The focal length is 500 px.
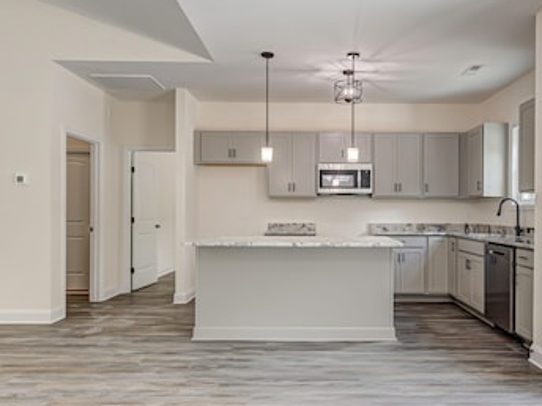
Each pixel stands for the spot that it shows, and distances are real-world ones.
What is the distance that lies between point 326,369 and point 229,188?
397 centimetres

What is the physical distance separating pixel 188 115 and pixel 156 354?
3.47m

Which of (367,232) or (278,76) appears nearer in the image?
(278,76)

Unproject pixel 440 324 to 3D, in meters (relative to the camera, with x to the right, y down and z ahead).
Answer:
(1.81, 1.30, 5.13)

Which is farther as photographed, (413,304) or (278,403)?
(413,304)

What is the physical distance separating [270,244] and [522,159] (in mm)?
2707

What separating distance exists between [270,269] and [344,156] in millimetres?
2752

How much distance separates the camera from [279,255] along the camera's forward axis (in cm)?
463

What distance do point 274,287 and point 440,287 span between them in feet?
9.31

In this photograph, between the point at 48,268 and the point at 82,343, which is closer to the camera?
the point at 82,343

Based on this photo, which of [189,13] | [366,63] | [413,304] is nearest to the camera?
[189,13]

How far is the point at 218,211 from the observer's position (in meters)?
7.30

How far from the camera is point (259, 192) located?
726 cm

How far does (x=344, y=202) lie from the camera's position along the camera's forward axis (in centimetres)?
716

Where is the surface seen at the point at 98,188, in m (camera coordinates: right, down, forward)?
(-2.23, -0.19, 6.74)

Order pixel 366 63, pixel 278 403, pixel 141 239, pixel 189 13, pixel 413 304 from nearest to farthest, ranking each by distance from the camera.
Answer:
pixel 278 403 → pixel 189 13 → pixel 366 63 → pixel 413 304 → pixel 141 239

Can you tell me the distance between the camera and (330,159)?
6892 mm

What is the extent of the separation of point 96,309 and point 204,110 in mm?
3052

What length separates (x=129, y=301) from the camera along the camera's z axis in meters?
6.64

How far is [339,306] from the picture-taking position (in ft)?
15.0

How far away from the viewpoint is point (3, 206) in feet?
18.0

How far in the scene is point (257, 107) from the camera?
23.6 feet

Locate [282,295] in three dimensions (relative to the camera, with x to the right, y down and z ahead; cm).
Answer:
(12, 86, 463)
